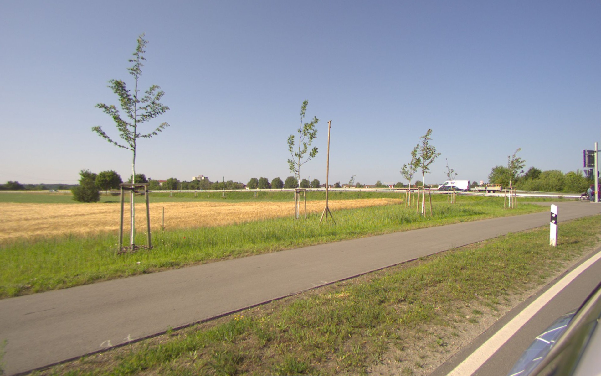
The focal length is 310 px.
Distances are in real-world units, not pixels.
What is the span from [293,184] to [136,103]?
212ft

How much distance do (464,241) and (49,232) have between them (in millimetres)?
14958

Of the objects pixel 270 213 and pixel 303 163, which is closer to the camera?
pixel 303 163

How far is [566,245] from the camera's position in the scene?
7815 millimetres

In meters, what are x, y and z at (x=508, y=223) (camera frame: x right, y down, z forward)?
(9.74, 1.71, 14.30)

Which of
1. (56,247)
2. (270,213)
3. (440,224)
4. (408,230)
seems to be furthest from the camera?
(270,213)

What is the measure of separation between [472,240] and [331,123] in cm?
715

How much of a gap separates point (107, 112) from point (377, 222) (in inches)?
427

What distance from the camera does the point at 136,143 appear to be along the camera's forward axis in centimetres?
862

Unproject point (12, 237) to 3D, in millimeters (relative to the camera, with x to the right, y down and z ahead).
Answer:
(-9360, 1674, 10231)

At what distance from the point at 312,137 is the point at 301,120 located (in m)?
1.13

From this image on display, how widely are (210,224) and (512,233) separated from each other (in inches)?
520

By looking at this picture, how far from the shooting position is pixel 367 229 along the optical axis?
1205cm

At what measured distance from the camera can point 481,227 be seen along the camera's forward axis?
503 inches

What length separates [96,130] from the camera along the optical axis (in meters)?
7.68

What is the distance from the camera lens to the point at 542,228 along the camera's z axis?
1202 cm

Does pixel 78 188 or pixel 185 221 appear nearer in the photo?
pixel 185 221

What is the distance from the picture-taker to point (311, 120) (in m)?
18.0

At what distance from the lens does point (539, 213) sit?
19884mm

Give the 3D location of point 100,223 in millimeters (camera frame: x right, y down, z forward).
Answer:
(-9293, 1793, 14754)

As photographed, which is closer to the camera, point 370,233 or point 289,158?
point 370,233

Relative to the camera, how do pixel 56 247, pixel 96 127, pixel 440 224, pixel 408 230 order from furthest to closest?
1. pixel 440 224
2. pixel 408 230
3. pixel 56 247
4. pixel 96 127

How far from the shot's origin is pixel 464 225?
44.3ft
